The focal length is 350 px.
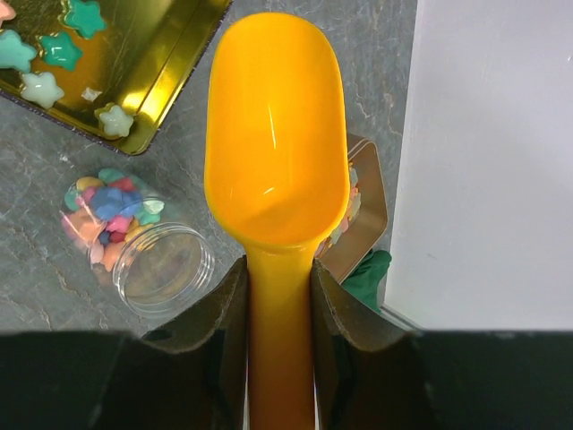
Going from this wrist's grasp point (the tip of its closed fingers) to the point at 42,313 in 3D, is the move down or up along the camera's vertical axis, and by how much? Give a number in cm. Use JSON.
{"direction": "down", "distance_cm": 6.4}

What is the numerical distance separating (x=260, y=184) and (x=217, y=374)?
65mm

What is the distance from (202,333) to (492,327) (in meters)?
0.735

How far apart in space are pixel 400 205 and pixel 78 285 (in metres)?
0.566

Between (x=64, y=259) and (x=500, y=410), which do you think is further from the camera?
(x=64, y=259)

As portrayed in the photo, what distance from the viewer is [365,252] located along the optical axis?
0.547 m

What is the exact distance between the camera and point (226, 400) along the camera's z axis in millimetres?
72

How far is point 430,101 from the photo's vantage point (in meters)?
0.559

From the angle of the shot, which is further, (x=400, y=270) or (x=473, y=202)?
(x=400, y=270)

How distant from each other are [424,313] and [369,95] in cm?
51.0

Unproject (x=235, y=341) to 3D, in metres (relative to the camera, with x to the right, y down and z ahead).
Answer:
(-0.012, 0.031, 0.085)

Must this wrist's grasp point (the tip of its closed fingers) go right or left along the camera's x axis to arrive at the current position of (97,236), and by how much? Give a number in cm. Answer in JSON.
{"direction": "left", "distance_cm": 13.4}

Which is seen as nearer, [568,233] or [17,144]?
[17,144]

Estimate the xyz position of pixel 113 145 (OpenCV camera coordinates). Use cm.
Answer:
(-13.1, -5.3, 26.4)

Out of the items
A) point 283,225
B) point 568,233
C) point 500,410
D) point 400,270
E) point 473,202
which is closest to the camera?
point 500,410

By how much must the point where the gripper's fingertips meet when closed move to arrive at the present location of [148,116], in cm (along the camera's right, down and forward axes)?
(-10.7, -10.0, 12.7)

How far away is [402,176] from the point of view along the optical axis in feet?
2.150

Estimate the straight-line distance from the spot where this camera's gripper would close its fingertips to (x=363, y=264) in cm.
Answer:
52.8

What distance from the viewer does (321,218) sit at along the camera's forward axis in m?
0.114

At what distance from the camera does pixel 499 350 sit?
0.033 m

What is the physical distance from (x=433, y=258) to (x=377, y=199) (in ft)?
0.787

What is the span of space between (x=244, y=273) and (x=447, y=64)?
53.0 cm

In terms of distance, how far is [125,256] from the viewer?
20.8 centimetres

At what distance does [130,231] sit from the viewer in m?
0.281

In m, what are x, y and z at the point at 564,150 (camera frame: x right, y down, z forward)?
(0.369, -0.087, 0.457)

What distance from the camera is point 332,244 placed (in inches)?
22.31

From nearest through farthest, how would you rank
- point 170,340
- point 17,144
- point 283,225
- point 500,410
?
point 500,410 < point 170,340 < point 283,225 < point 17,144
